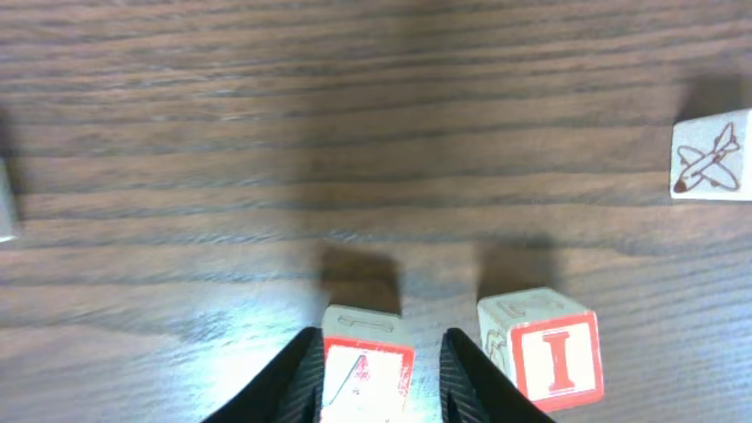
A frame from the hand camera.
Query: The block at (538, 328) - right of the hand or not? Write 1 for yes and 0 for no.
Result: 1
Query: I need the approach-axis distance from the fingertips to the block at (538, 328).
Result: roughly 2.1 centimetres
